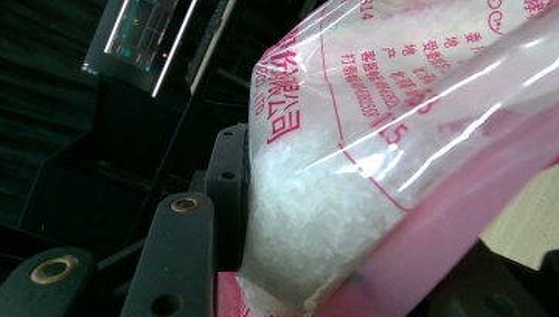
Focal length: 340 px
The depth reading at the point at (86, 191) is 5 feet.
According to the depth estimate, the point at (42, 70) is 6 feet from the camera.
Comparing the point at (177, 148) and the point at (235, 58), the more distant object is the point at (235, 58).
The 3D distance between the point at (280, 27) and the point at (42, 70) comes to 4 feet.
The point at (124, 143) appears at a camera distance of 6 feet.
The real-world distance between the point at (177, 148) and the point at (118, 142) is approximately 2 feet.
